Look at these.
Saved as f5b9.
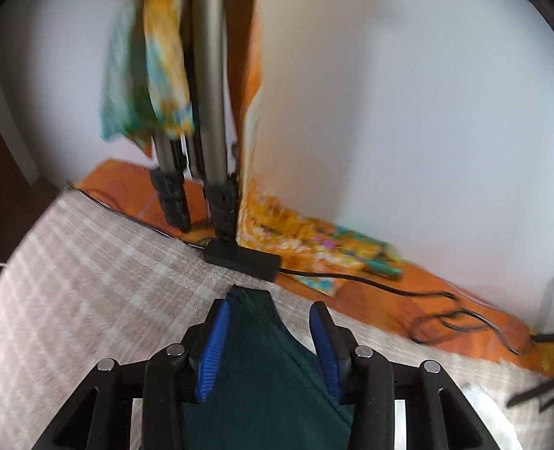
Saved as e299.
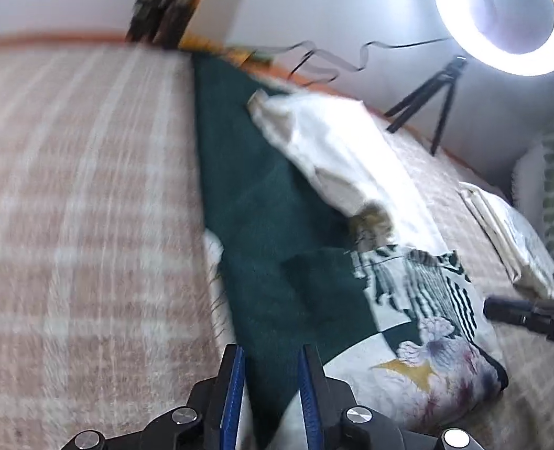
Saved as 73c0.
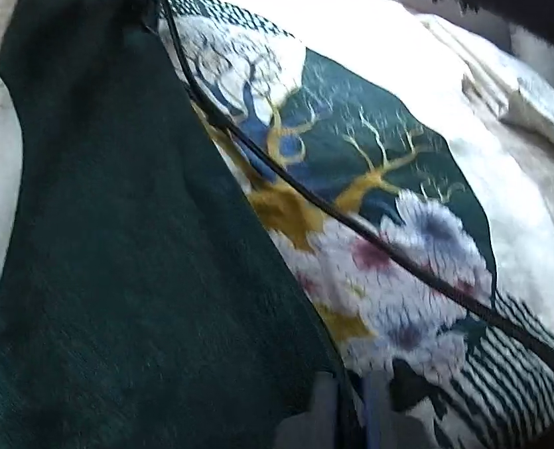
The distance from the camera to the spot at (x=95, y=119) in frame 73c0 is 0.154 m.
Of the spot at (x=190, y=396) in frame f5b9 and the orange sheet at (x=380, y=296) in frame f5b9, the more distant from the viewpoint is the orange sheet at (x=380, y=296) in frame f5b9.
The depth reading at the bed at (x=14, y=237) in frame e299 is 0.125 m.
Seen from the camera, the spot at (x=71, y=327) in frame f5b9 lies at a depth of 0.147 m.
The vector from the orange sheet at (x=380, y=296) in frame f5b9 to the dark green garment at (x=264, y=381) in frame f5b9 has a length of 0.119 m.
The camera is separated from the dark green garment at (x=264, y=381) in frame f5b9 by 0.140 m.
